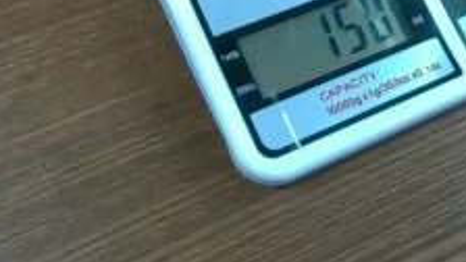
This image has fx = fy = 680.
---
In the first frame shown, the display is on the right.
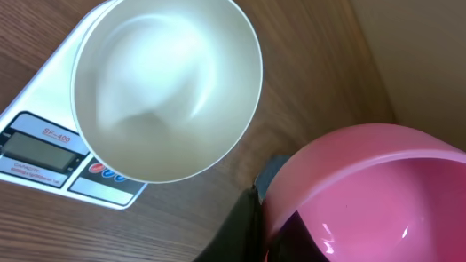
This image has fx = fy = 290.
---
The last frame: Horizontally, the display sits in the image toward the left.
